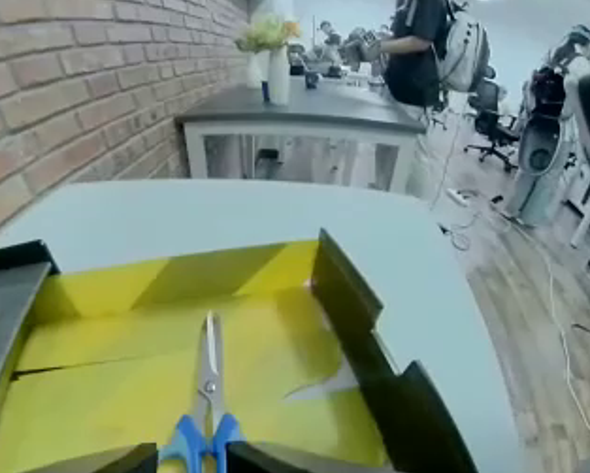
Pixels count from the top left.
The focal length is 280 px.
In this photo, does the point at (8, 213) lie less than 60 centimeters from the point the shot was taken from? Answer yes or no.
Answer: Yes.
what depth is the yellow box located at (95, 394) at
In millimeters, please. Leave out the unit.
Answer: 124
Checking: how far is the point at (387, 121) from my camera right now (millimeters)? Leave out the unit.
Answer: 925
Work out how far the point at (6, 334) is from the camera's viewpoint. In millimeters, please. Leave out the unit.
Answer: 90
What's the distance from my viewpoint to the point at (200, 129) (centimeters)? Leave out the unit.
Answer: 94
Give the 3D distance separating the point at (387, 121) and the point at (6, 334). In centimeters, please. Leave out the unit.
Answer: 102
